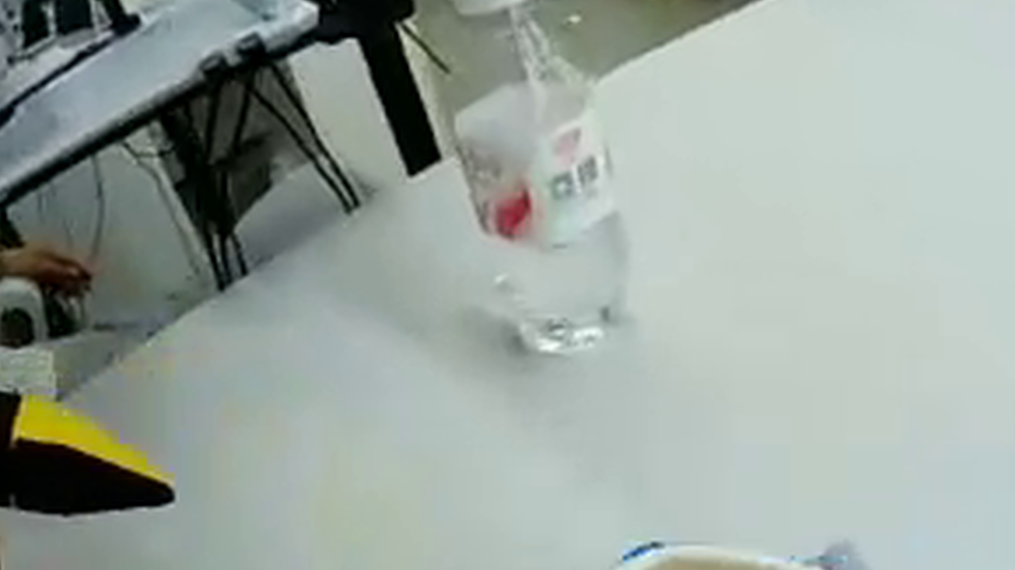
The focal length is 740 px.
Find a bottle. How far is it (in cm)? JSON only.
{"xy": [526, 141], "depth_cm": 26.2}
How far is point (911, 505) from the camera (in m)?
0.219
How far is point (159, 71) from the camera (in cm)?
42.1
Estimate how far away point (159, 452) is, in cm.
36.2
